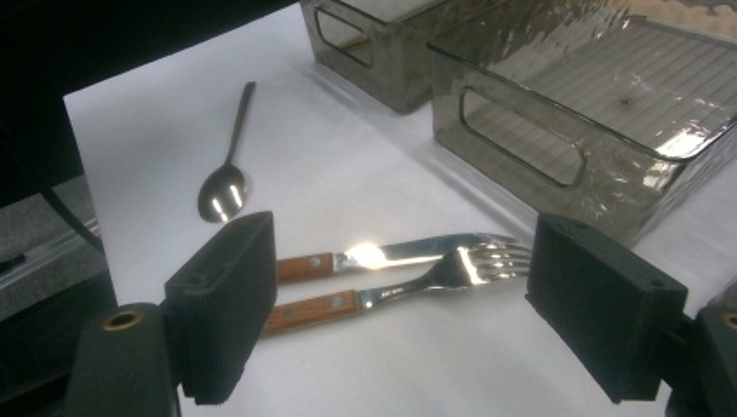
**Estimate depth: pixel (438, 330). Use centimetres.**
19.5

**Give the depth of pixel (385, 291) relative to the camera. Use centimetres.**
20.8

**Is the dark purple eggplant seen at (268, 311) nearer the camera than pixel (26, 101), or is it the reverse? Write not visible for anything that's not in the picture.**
not visible

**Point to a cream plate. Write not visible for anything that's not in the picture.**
not visible

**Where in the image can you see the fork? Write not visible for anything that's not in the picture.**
(409, 287)

